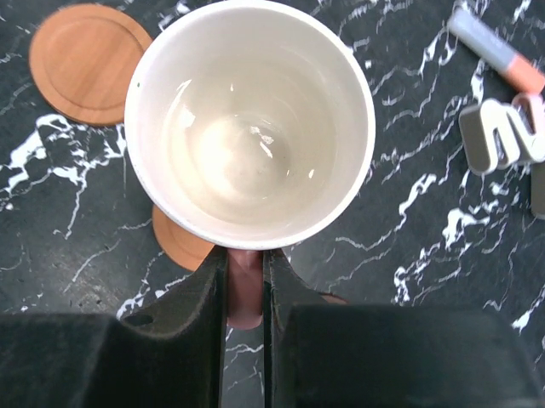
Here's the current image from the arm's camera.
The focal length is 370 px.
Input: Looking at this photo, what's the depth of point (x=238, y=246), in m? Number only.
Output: 0.120
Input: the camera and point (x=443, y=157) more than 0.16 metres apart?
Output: Yes.
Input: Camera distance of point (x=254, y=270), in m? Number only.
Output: 0.132
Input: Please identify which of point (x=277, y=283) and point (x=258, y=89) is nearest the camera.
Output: point (x=277, y=283)
